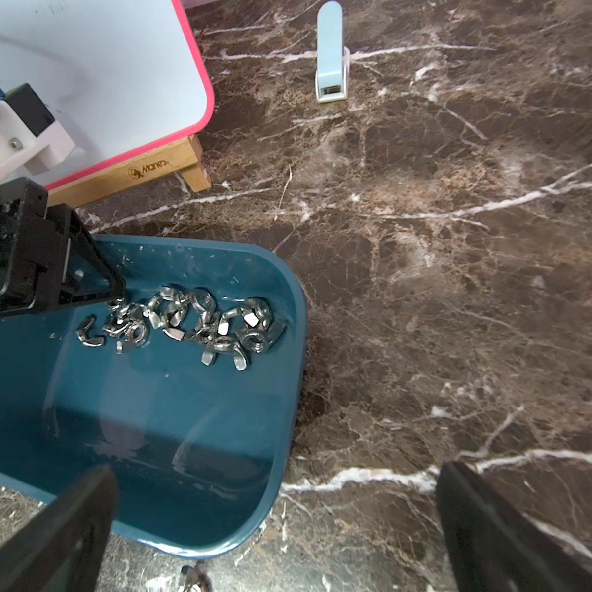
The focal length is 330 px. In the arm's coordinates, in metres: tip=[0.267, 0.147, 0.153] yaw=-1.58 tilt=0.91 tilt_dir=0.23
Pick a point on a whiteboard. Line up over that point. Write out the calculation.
Whiteboard: pixel (107, 58)
Spot straight below the gripper: (331, 467)
Gap right in the picture: about -0.135 m
Gap up in the picture: about 0.260 m
Picture right, in the arm's axes = (cos(yaw), sin(yaw)) = (cos(-1.58), sin(-1.58)) = (-0.009, -1.000)
Picture up, in the arm's axes = (-sin(yaw), cos(yaw)) = (1.000, -0.009)
Move = gap right * picture right + gap up * picture up = -0.135 * (-0.009, -1.000) + 0.260 * (1.000, -0.009) = (0.261, 0.133) m
New position = tip + move = (0.267, 0.147) + (0.261, 0.133) = (0.528, 0.280) m
Length of the move = sqrt(0.261^2 + 0.133^2) = 0.293 m
Lined up before the move (within 0.02 m)? 0.293 >= 0.02, so no
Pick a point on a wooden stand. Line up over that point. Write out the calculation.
Wooden stand: pixel (180, 155)
Spot straight below the gripper: (331, 467)
Gap right in the picture: about -0.103 m
Gap up in the picture: about 0.219 m
Picture right, in the arm's axes = (cos(yaw), sin(yaw)) = (cos(-1.58), sin(-1.58)) = (-0.009, -1.000)
Picture up, in the arm's axes = (-sin(yaw), cos(yaw)) = (1.000, -0.009)
Move = gap right * picture right + gap up * picture up = -0.103 * (-0.009, -1.000) + 0.219 * (1.000, -0.009) = (0.220, 0.101) m
New position = tip + move = (0.267, 0.147) + (0.220, 0.101) = (0.487, 0.248) m
Length of the move = sqrt(0.220^2 + 0.101^2) = 0.242 m
Lined up before the move (within 0.02 m)? 0.242 >= 0.02, so no
